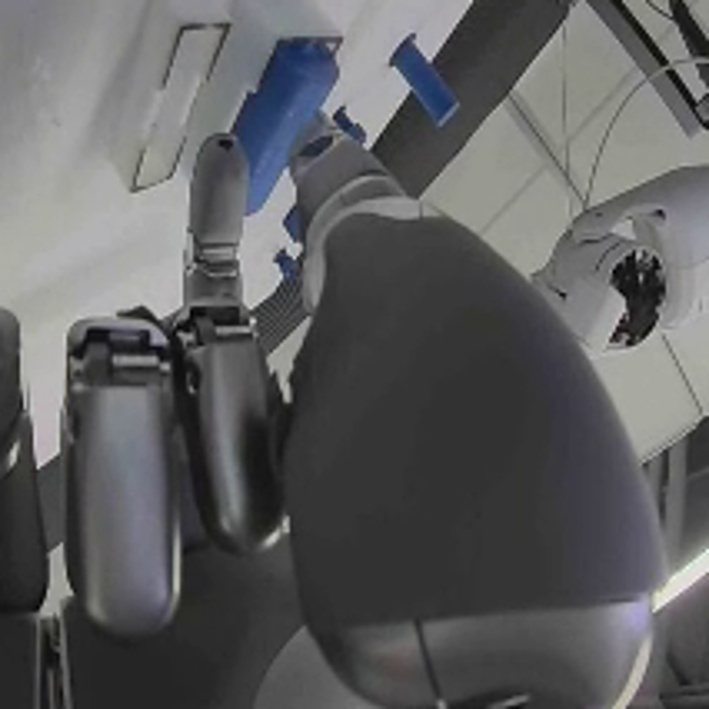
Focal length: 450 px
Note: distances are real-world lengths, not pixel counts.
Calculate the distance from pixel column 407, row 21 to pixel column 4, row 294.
Roughly 0.225 metres.

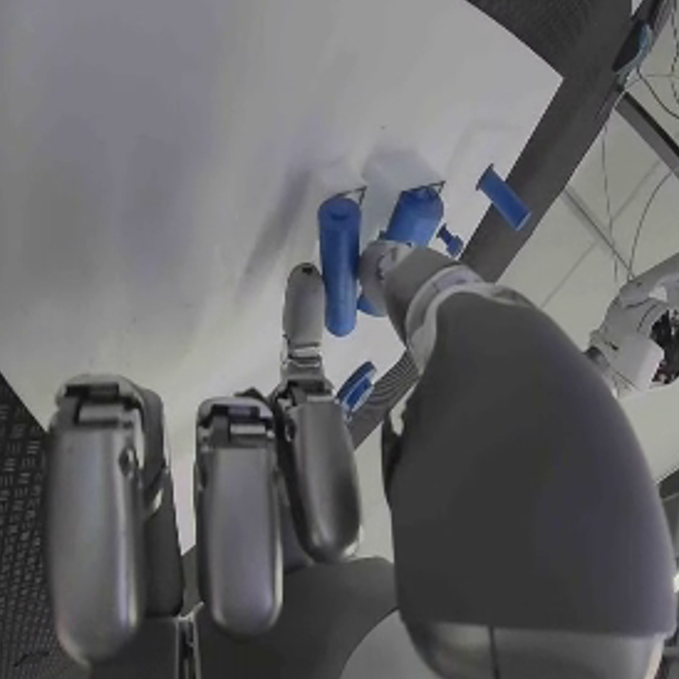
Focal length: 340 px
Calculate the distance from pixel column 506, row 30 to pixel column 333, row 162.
Roughly 0.122 metres.

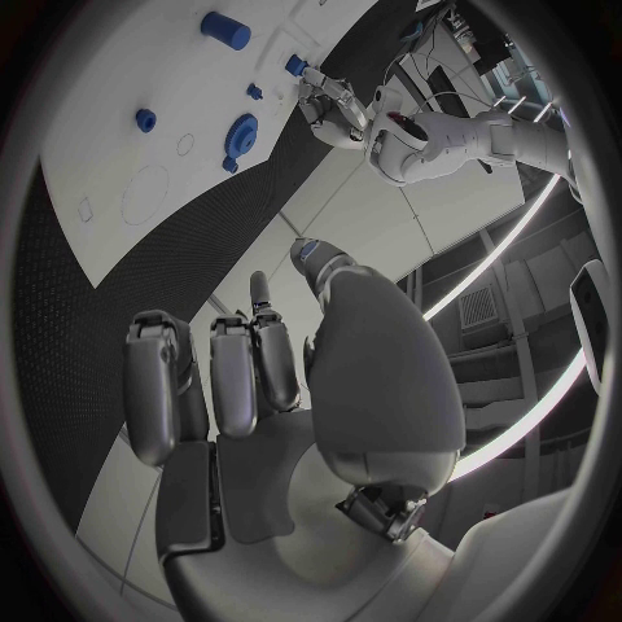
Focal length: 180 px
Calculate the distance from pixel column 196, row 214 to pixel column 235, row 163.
Roughly 0.106 metres.

